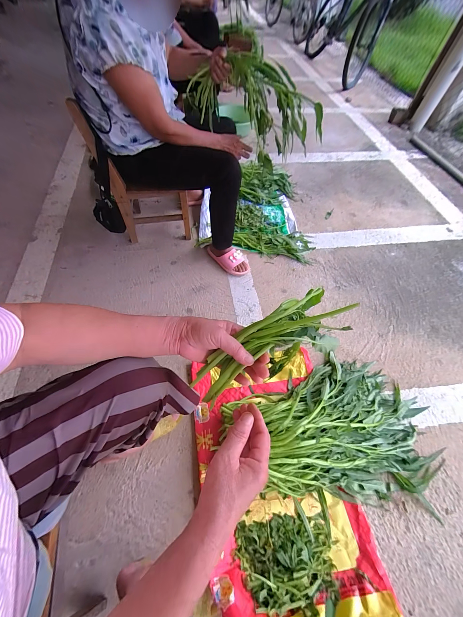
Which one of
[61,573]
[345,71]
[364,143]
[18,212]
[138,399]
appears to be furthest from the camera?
[345,71]

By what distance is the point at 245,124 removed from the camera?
1376 mm

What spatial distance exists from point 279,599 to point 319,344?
63.9 cm

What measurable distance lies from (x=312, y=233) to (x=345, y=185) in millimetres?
475

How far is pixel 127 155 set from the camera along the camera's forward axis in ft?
2.48

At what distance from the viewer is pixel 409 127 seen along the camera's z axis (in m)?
1.73

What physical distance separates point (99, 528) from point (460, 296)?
158.7 centimetres

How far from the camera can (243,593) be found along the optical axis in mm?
557

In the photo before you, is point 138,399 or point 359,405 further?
point 359,405

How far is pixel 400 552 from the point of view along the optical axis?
647 millimetres

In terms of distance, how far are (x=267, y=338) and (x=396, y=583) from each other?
0.79m

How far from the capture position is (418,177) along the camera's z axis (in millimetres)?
1488

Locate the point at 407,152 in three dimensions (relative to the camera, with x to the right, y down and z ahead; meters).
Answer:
(1.209, -1.077, 1.629)

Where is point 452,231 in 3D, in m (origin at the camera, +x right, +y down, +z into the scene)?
(1.186, -0.418, 1.283)

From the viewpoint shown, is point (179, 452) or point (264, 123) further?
point (264, 123)

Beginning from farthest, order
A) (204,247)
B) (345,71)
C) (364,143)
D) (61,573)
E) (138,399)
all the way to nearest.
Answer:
(345,71) → (364,143) → (204,247) → (61,573) → (138,399)

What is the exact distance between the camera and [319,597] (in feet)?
1.86

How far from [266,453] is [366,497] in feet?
2.06

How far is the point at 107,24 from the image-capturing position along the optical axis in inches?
19.62

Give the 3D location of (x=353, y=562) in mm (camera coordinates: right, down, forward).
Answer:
(307, 643, 616)

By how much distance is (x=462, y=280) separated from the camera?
1130mm

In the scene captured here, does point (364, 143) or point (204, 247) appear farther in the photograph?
point (364, 143)

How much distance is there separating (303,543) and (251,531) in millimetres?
136
